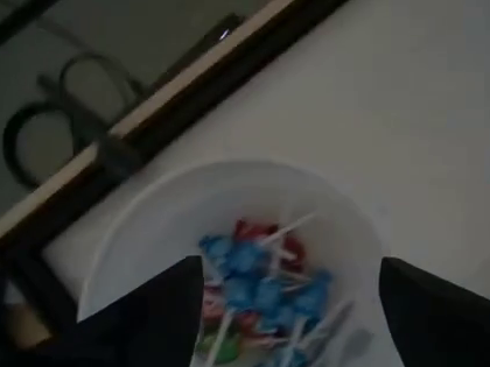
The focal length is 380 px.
To line up with the white bucket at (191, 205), the gripper must shift left.
As shown by the wrist cam, the gripper reaches the white stick at (230, 311) in aim by moving down.
The white stick at (230, 311) is positioned to the gripper's left.
The white bucket lies at roughly 20.3 centimeters from the camera.
